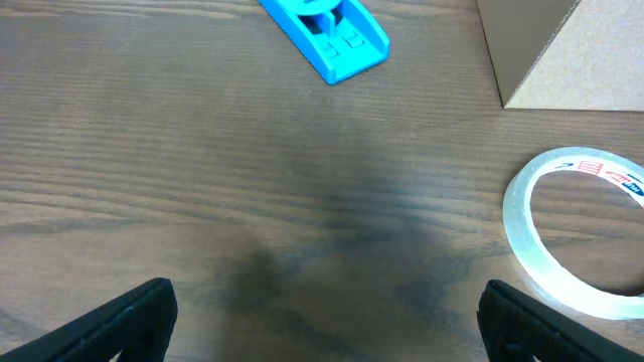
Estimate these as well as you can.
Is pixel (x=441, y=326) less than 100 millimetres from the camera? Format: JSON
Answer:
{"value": false}
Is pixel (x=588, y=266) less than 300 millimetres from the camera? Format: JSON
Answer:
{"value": true}
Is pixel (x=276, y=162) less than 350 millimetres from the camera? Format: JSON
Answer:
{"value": true}
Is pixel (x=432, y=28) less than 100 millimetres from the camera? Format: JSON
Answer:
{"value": false}
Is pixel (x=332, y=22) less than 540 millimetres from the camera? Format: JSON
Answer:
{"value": true}
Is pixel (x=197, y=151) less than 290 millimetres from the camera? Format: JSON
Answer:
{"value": true}
